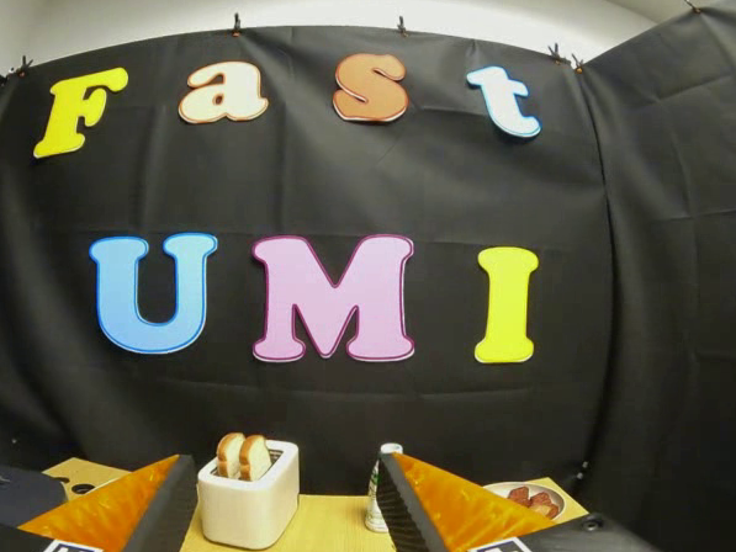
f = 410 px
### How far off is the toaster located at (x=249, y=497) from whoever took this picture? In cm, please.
About 47.8 centimetres

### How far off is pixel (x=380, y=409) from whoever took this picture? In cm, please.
About 85.9 centimetres

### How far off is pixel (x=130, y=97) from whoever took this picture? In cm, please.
About 82.7 centimetres

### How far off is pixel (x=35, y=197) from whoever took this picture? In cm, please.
About 69.7 centimetres

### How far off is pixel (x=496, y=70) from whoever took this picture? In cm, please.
About 110.0 centimetres

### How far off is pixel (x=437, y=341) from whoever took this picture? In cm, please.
About 89.9 centimetres

